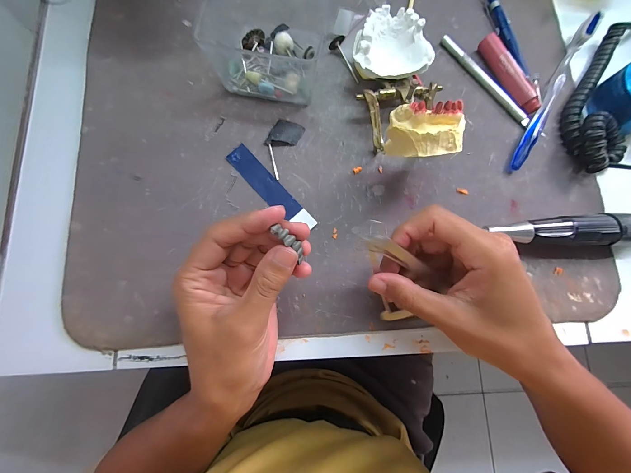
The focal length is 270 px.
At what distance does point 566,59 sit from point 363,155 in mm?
239

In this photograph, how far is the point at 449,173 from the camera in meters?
0.257

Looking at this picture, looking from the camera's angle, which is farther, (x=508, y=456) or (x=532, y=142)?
(x=508, y=456)

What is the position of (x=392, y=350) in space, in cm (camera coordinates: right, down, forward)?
(6.5, 9.7, 23.3)

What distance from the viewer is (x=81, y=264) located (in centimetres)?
23.0

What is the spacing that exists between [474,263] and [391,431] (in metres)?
0.363

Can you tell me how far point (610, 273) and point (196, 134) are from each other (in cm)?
39.9

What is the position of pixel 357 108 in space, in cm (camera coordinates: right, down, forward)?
(4.2, -12.7, 27.1)

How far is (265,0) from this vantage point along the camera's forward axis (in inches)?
10.99

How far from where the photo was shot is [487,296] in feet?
0.544

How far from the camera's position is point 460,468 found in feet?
3.032

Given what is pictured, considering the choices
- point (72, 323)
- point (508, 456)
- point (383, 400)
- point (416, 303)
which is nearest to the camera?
point (416, 303)

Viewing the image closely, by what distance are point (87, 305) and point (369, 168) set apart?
0.885 ft

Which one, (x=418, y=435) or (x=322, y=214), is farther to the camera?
(x=418, y=435)

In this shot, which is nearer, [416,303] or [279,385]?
[416,303]

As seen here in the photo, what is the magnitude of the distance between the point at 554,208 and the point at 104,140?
16.61 inches

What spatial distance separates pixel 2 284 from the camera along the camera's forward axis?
23.1 cm

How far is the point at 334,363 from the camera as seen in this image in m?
0.491

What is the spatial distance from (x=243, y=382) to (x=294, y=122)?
223 mm

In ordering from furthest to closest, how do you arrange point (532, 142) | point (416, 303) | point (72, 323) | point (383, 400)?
point (383, 400), point (532, 142), point (72, 323), point (416, 303)

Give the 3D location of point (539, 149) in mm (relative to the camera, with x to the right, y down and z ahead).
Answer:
(218, -85, 266)

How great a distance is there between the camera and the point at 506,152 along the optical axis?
0.863 ft

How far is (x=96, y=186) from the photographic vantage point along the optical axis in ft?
0.804
